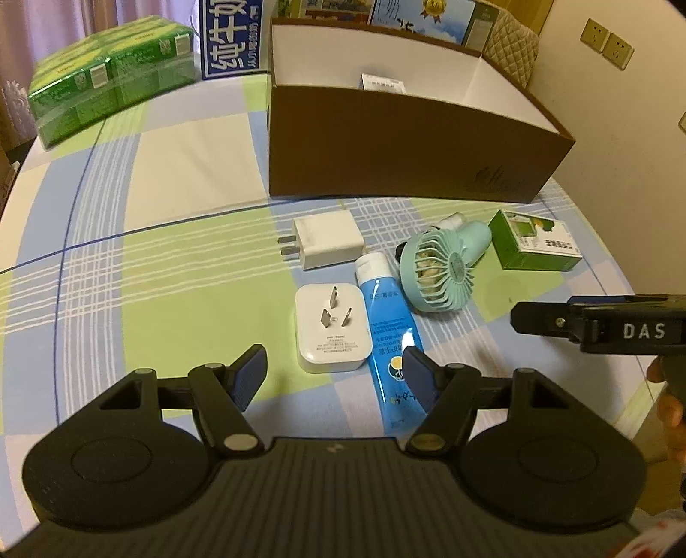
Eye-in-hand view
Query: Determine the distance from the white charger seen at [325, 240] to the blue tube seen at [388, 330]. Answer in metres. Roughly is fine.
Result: ~0.09 m
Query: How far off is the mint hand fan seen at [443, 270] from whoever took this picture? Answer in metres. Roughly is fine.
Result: Depth: 0.23 m.
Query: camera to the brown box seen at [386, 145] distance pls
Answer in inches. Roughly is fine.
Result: It's roughly 10 in from the lens.
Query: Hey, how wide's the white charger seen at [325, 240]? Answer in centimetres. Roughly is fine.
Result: 5 cm, roughly.
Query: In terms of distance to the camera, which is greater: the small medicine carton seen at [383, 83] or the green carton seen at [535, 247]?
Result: The small medicine carton is more distant.
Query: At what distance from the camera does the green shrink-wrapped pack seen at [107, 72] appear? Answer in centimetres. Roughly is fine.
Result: Approximately 29 cm.
